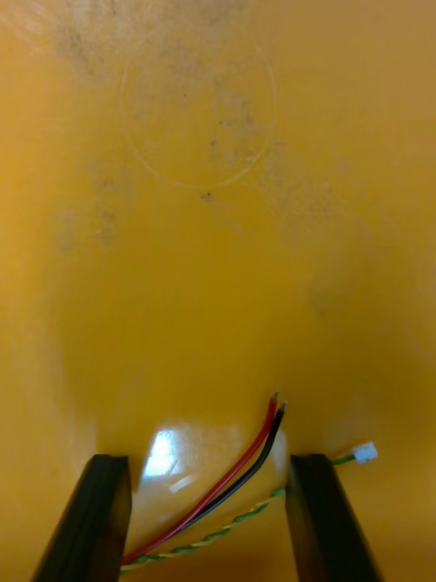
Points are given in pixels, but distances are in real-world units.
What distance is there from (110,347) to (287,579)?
9.5 cm

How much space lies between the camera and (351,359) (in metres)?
0.089

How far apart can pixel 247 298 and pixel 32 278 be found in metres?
0.052

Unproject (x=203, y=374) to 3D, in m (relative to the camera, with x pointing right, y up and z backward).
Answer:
(-0.002, -0.021, -0.092)

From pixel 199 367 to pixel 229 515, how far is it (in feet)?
0.165

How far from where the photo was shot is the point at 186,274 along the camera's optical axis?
8.4 centimetres

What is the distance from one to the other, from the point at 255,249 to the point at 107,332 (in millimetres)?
42

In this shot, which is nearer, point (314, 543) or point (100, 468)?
point (314, 543)

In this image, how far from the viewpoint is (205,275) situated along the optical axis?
0.277ft

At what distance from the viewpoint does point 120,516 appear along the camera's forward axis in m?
0.093

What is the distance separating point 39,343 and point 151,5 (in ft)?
0.261

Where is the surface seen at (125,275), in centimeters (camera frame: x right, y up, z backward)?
(-2.0, 0.3, -8.5)

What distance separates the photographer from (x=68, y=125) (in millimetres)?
76

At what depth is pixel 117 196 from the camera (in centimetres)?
8.0

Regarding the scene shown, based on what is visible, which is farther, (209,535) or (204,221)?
(209,535)

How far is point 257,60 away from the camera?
7.0cm

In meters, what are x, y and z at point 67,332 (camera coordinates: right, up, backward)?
(-0.036, -0.011, -0.091)

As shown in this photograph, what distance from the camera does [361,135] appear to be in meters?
0.073

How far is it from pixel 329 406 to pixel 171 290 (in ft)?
0.168

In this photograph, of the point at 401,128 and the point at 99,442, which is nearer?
the point at 401,128

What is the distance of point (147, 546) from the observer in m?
0.111
